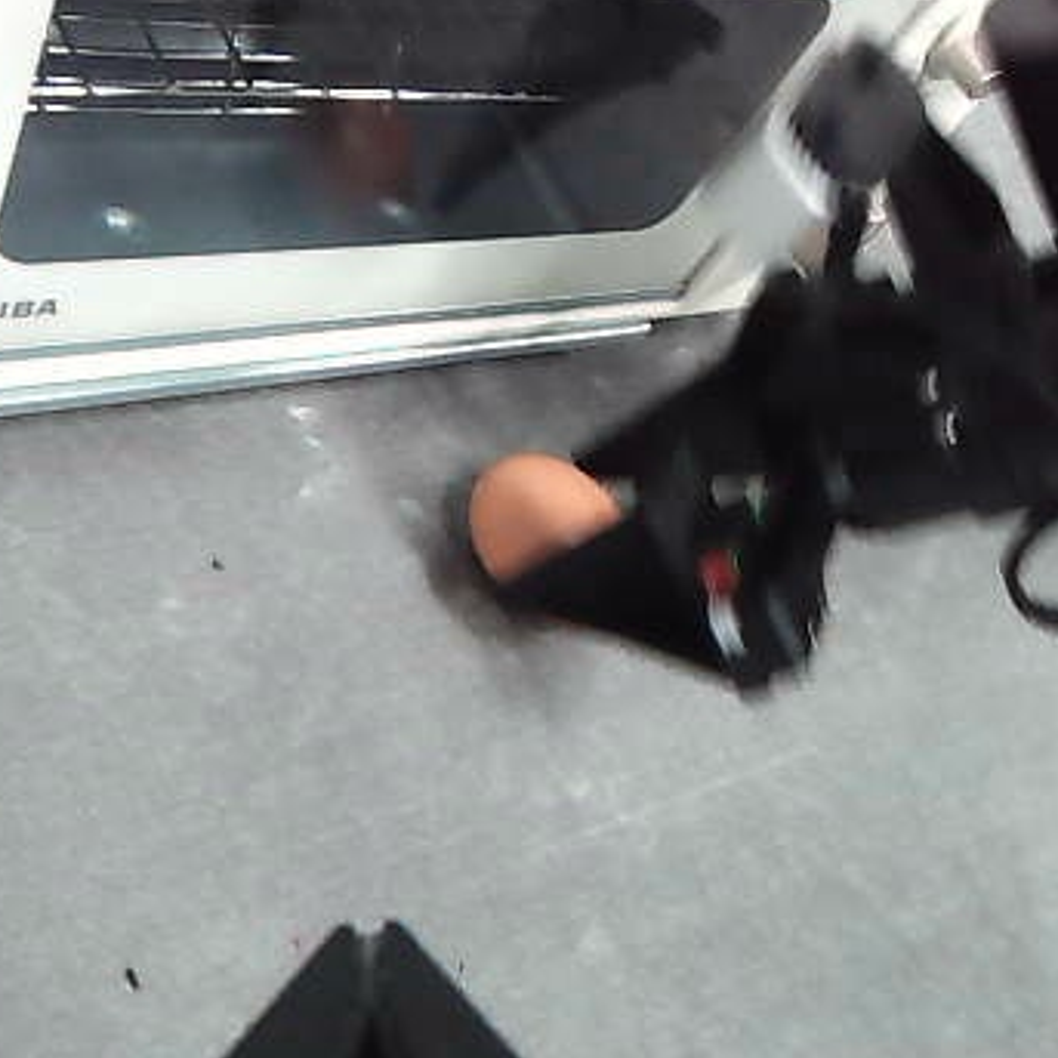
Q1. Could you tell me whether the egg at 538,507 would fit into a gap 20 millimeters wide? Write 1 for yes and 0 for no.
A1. 0

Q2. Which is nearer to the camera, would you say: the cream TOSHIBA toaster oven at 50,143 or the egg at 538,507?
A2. Should be the cream TOSHIBA toaster oven.

